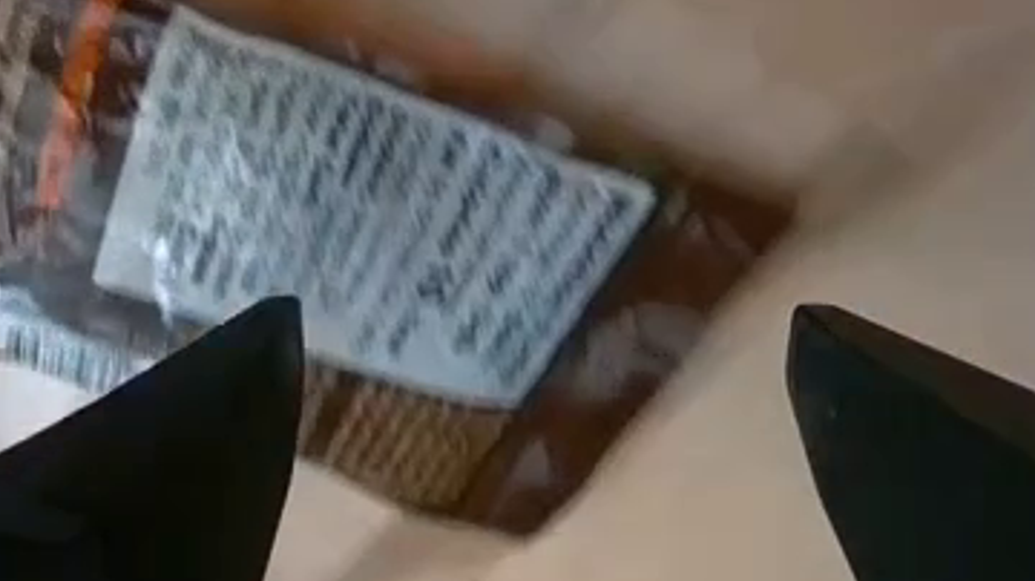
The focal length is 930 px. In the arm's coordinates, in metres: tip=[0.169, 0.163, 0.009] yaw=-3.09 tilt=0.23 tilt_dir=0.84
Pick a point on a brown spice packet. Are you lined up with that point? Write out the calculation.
Brown spice packet: at (202, 220)
Going straight down, the gripper lands at: (539, 251)
Gap right in the image: about -0.048 m
Gap up in the image: about 0.001 m
Image right, in the arm's axes = (cos(yaw), sin(yaw)) = (cos(-3.09), sin(-3.09)) = (-0.999, -0.052)
Image up, in the arm's axes = (-sin(yaw), cos(yaw)) = (0.052, -0.999)
Move = gap right * image right + gap up * image up = -0.048 * (-0.999, -0.052) + 0.001 * (0.052, -0.999) = (0.048, 0.001) m
New position = tip + move = (0.169, 0.163) + (0.048, 0.001) = (0.217, 0.164) m
Length of the move = sqrt(0.048^2 + 0.001^2) = 0.048 m
Lined up (within 0.02 m)? 0.048 >= 0.02, so no
